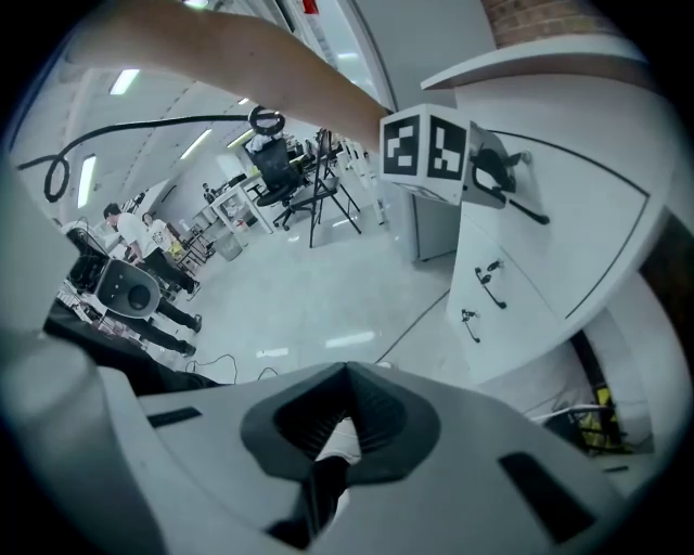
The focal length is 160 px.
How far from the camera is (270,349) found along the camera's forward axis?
0.829 meters

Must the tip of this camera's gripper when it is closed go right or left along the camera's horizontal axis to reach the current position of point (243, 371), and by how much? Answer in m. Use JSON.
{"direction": "left", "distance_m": 0.604}

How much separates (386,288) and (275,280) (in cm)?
88.3

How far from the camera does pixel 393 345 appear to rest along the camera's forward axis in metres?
0.638

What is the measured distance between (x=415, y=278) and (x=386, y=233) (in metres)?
0.473

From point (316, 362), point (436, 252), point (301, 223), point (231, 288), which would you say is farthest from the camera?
point (301, 223)

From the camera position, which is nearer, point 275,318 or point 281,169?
point 275,318

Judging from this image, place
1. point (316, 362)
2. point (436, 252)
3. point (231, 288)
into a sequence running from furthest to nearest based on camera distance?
point (231, 288)
point (436, 252)
point (316, 362)

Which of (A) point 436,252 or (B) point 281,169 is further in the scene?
(B) point 281,169

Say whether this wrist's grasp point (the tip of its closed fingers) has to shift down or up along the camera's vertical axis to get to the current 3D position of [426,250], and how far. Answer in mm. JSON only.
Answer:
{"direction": "up", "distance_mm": 201}

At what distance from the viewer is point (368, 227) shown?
4.207 ft

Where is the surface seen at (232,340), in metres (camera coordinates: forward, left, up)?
(0.971, 0.814, -0.433)

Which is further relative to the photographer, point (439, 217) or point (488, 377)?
point (439, 217)

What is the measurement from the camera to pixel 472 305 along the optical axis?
0.390 meters

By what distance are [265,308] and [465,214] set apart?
1200 mm

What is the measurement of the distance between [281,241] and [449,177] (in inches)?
72.18

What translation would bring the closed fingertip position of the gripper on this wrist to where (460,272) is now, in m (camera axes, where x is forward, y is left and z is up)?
(0.322, -0.338, 0.073)

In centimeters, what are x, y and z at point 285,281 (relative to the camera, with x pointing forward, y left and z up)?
(119.4, 47.5, -1.4)

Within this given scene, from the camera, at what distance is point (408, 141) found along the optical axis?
0.350 feet

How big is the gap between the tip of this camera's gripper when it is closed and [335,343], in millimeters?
678

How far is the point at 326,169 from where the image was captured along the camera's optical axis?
1.259 meters

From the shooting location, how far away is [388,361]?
60.2 cm

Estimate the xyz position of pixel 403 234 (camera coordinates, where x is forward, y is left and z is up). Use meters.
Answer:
(0.795, -0.284, 0.229)

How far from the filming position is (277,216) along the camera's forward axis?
2.096 meters

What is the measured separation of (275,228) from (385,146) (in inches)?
89.33

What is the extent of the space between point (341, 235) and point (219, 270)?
6.101 ft

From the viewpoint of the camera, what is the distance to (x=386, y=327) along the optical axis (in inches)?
27.46
